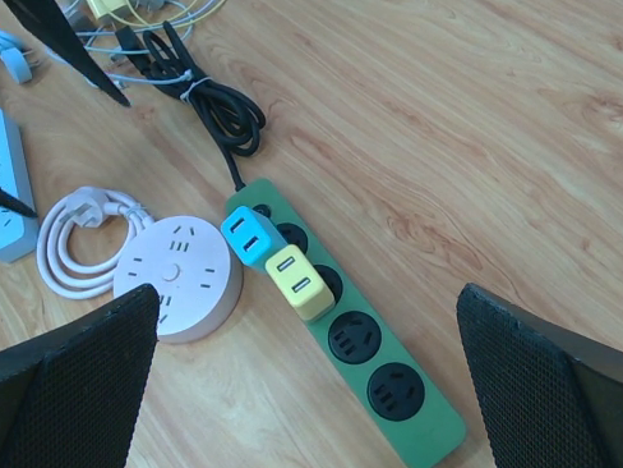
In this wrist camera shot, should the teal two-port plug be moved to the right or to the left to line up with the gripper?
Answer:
right
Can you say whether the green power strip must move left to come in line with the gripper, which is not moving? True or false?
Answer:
true
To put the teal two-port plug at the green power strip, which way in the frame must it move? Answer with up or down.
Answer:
down
